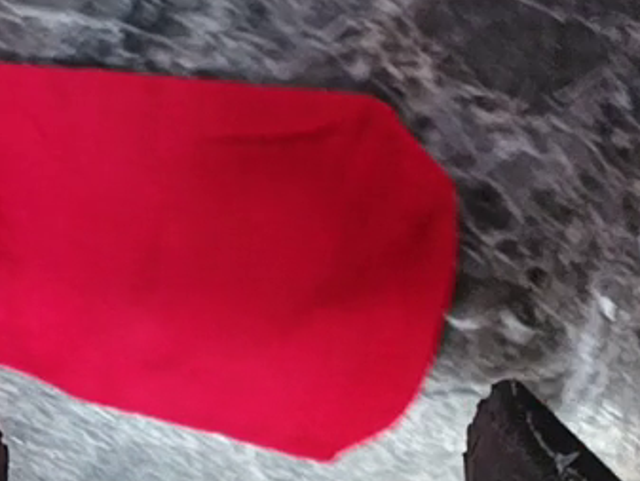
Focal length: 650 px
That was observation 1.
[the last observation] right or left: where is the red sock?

Left.

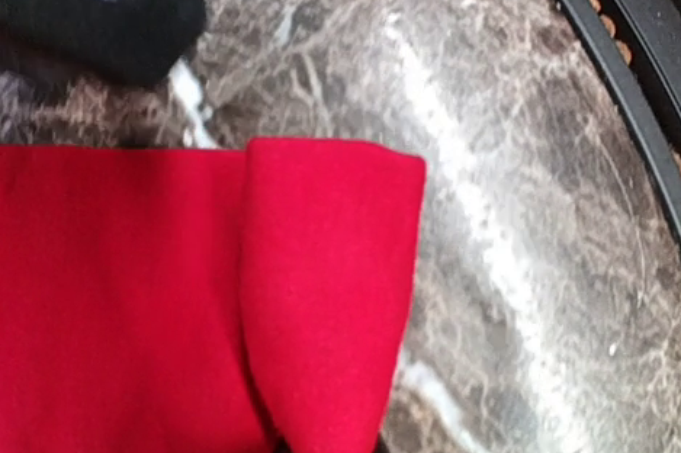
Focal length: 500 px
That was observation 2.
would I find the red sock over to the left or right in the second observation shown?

Left.

